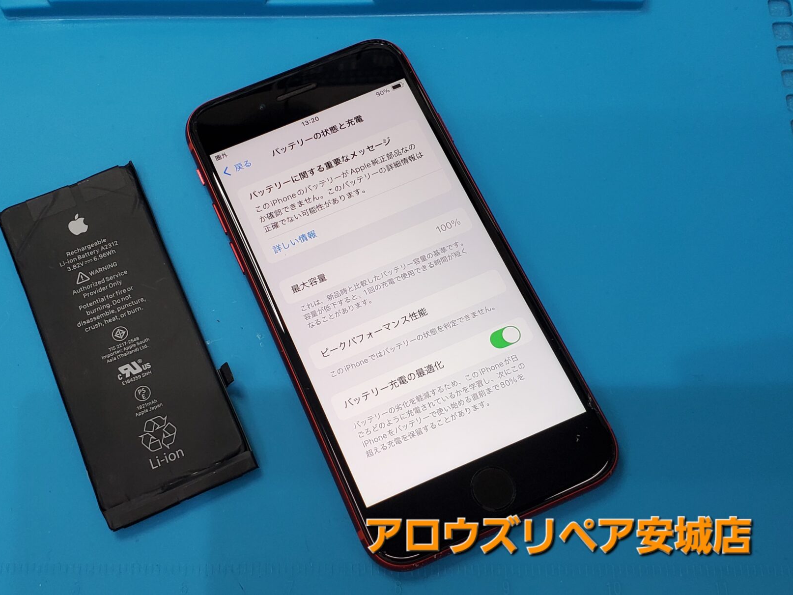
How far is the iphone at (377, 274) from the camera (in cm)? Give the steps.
Edge pixels: (301, 65), (507, 519)
Real size across the line of sight ≈ 13.1 cm
Size in pixels = √((507 − 301)² + (519 − 65)²) = 499 px
Focal length ≈ 840 px
Depth = focal length × real size ÷ size in pixels = 840 × 13.1 ÷ 499 = 22.1 cm
